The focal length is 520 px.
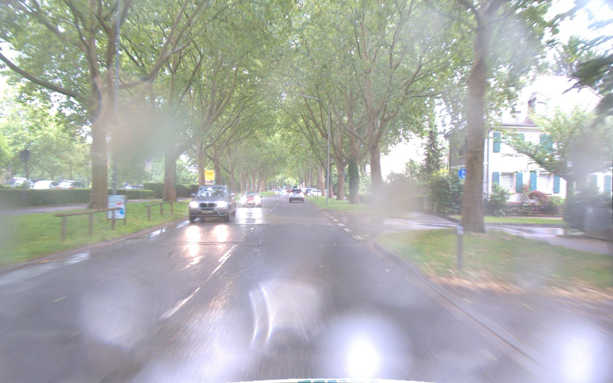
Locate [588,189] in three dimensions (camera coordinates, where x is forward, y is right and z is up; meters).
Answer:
(20.76, 11.17, -0.05)

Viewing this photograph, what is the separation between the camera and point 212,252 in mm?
11768

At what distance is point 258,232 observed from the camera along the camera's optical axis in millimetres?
17488

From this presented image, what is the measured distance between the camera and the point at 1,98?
65224 mm

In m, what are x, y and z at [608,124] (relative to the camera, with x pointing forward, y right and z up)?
(28.40, 16.37, 3.34)

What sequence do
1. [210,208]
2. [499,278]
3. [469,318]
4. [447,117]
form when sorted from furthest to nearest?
[447,117] → [210,208] → [499,278] → [469,318]

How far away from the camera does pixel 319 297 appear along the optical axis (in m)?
7.26

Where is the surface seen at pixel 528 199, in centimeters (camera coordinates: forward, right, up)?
(4092, 1724, -85)

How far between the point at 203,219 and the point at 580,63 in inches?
641

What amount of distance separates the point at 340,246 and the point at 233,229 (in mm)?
6022

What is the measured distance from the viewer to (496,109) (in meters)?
30.2

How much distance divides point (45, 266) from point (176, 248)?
372 centimetres

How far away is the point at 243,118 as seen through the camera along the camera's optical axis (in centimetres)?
5928

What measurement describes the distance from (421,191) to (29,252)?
123ft

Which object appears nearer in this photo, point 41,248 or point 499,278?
point 499,278

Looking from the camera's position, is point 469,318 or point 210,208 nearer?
point 469,318

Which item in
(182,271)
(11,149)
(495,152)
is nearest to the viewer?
(182,271)

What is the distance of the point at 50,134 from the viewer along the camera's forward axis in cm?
6308

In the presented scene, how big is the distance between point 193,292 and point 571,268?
6600 mm

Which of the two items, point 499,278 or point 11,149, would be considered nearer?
point 499,278

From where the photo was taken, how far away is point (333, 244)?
45.9 feet

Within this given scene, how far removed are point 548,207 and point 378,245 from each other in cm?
3203

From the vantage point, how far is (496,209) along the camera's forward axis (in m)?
37.9
